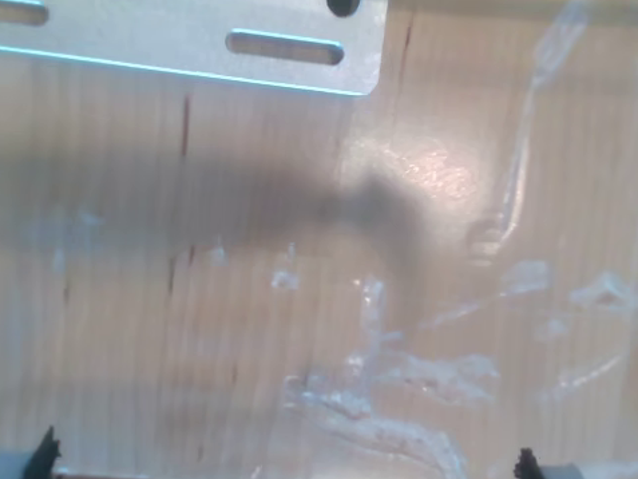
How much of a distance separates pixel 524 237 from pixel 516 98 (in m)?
0.038

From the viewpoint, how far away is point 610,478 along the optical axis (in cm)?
23.7

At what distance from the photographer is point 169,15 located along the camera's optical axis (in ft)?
0.681

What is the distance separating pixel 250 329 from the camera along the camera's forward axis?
221mm

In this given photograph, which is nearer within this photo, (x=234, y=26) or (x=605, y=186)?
(x=234, y=26)

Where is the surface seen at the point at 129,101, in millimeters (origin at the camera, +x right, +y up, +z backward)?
(-49, 36, -211)

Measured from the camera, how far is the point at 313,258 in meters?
0.221

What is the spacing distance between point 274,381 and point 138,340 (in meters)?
0.039

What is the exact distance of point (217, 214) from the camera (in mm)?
217

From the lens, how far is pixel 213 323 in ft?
0.720

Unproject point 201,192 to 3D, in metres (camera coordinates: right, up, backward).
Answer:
(-0.031, 0.013, -0.216)

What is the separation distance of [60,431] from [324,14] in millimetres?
130

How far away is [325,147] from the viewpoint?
8.63 inches

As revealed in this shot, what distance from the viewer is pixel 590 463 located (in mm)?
236

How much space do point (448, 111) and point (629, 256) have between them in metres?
0.066
